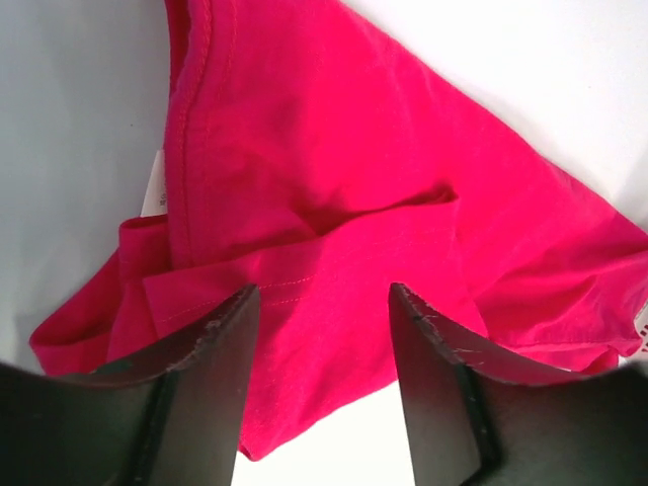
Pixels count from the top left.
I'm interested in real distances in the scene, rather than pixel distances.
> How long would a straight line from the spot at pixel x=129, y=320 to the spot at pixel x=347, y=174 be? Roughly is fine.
100 millimeters
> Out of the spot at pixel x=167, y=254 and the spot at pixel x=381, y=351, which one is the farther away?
the spot at pixel x=381, y=351
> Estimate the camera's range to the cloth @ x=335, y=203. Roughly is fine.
169 millimeters
